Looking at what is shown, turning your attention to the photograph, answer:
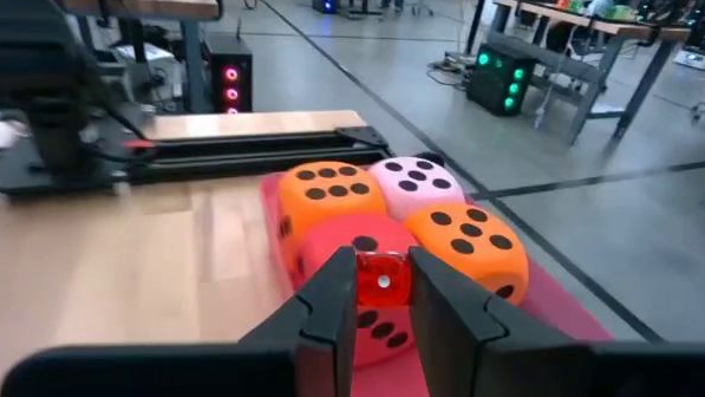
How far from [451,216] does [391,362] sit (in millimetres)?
117

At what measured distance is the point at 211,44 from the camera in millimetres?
2302

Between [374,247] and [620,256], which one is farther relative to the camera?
[620,256]

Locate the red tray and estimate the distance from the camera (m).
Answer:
[540,306], 0.294 m

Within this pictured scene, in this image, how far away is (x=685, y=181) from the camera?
2600mm

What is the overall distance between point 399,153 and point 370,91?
109.8 cm

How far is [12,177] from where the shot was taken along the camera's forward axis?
14.61 inches

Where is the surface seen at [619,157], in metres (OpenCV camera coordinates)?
(1.942, -0.296, 2.790)

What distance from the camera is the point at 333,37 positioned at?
480.9 centimetres

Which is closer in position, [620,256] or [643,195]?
[620,256]

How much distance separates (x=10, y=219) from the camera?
358 mm

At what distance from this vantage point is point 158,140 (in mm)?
475

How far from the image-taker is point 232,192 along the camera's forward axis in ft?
1.435

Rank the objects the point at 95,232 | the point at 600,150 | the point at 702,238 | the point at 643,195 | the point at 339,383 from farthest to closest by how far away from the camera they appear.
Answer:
the point at 600,150, the point at 643,195, the point at 702,238, the point at 95,232, the point at 339,383

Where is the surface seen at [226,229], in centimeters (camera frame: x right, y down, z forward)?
(-12.6, 3.1, 38.2)

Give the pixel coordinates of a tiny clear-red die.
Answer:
(384, 278)

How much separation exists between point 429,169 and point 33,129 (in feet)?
1.262

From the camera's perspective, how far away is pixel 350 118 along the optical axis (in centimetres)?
65.0

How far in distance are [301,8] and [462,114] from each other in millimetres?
3834
